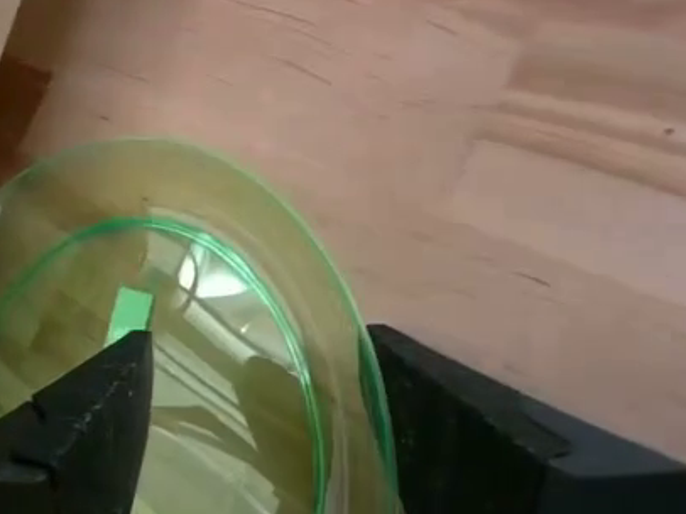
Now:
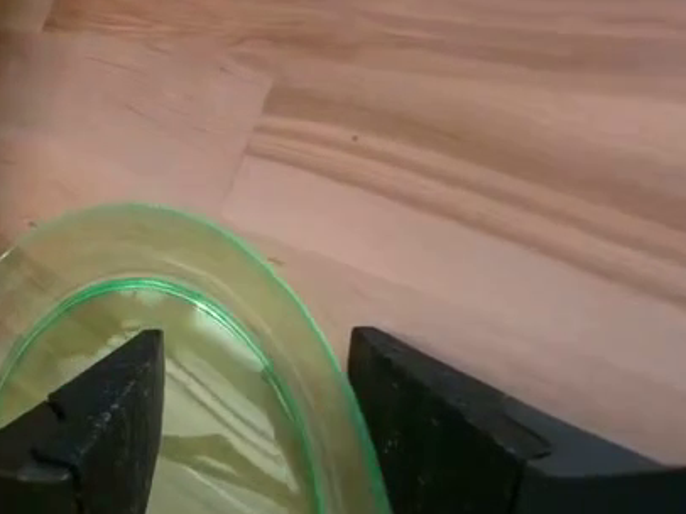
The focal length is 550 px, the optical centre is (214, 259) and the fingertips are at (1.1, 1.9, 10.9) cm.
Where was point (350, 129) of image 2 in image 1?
[658, 118]
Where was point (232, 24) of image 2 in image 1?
out of view
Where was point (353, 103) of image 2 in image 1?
[662, 85]
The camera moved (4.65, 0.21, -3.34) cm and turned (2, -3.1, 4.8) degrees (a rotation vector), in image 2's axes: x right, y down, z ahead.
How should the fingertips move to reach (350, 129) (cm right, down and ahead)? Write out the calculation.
Match in image 1: (658, 118)
Lens distortion: small
With the camera's turn undone = (658, 118) rotated by (-2, 3.1, -4.8) degrees = (691, 93)
Disparity in x = 691 − 350 = 341 px
Pixels from centre = 691 − 214 = 477 px
Depth = (focal length × move right − pixels from centre × move ahead) / disparity = (550 × 4.65 − 477 × (-3.34)) / 341 = (2557.5 − (-1593.18)) / 341 = 4150.68 / 341 = 12.2 cm
Right of the camera = (x − centre x) × depth / focal length = (350 − 214) × 12.2 / 550 = 3.0 cm
Down from the camera = (y − centre y) × depth / focal length = (129 − 259) × 12.2 / 550 = -2.9 cm
From the fingertips = (right, down, depth) − fingertips = (3.0, -2.9, 12.2) − (1.1, 1.9, 10.9) = (1.9, -4.8, 1.3) cm
Would the fingertips close on that exact spot? no
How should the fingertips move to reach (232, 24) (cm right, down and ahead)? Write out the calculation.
Match in image 1: out of view, so can't triangulate
Depth ≈ 14.7 cm
Right of the camera = (x − centre x) × depth / focal length = (232 − 214) × 14.7 / 550 = 0.5 cm
Down from the camera = (y − centre y) × depth / focal length = (24 − 259) × 14.7 / 550 = -6.3 cm
From the fingertips = (right, down, depth) − fingertips = (0.5, -6.3, 14.7) − (1.1, 1.9, 10.9) = (-0.6, -8.2, 3.8) cm
Would the fingertips close on that exact spot? no
